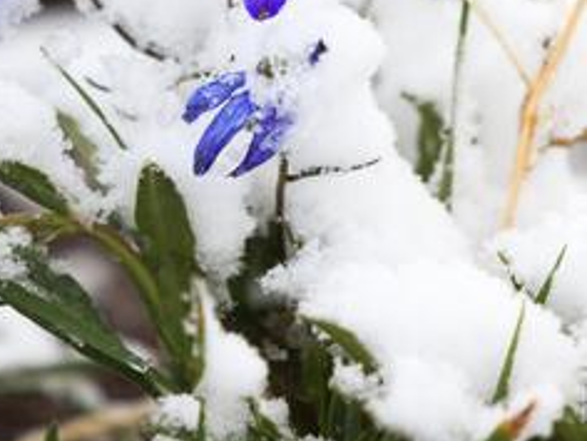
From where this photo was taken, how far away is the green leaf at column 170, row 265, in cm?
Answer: 42.6 centimetres.
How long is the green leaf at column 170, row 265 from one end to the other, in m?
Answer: 0.037 metres.
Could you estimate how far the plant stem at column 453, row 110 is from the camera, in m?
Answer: 0.451 metres.
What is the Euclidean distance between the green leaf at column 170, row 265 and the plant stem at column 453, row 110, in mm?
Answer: 60 millimetres.
